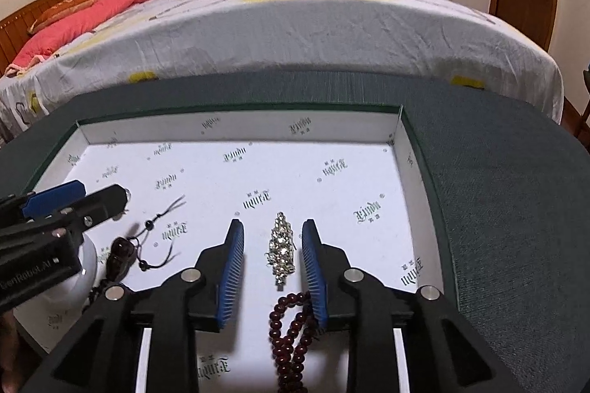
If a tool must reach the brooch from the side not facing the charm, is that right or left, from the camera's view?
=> Right.
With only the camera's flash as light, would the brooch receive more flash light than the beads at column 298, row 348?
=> No.
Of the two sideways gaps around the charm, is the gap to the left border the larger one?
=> No.
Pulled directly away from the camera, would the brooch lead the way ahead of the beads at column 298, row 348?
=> Yes.
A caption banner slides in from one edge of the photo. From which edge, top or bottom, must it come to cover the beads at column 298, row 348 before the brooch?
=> Bottom.
